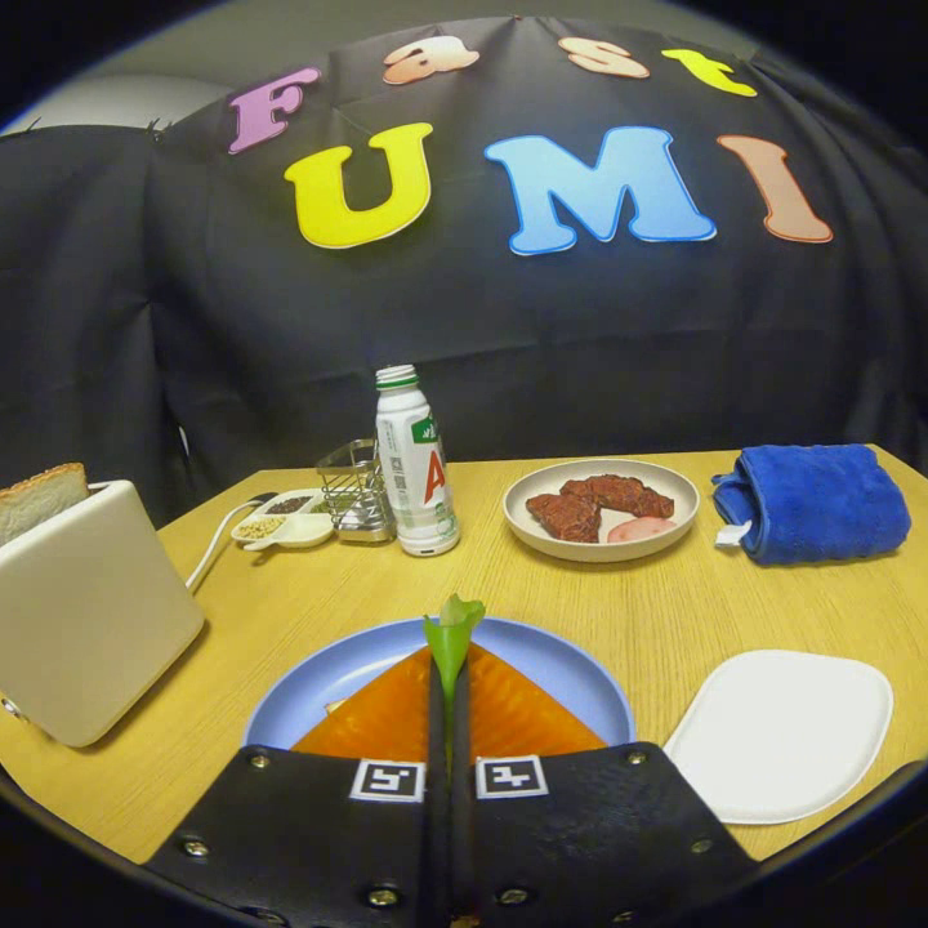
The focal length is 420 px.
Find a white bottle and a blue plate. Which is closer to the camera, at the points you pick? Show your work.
White bottle: pixel (407, 429), depth ~ 37.7 cm
Blue plate: pixel (333, 674), depth ~ 24.3 cm
Depths: 24.3 < 37.7
Answer: blue plate
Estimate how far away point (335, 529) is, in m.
0.467
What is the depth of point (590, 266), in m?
0.583
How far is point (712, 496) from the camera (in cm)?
42.7
